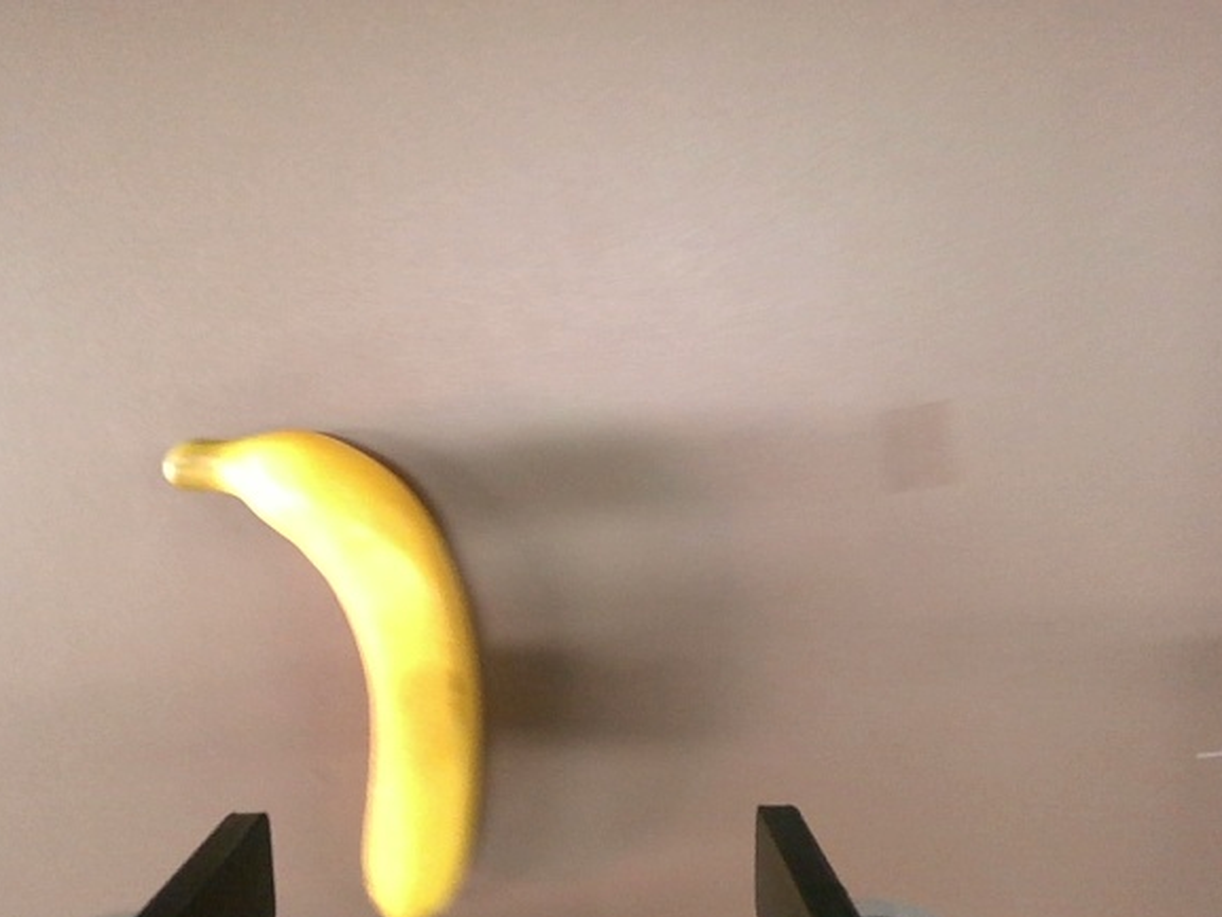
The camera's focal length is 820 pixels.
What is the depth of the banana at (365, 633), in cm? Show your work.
Actual size: about 16.2 cm
Opposite edges: (268, 432), (471, 851)
Size in pixels = sqrt((471 - 268)^2 + (851 - 432)^2) = 466 px
Distance from the camera = focal length * actual size / size in pixels = 820 * 16.2 / 466 = 28.5 cm
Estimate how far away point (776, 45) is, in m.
0.26
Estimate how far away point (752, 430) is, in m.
0.28
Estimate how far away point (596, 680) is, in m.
0.30
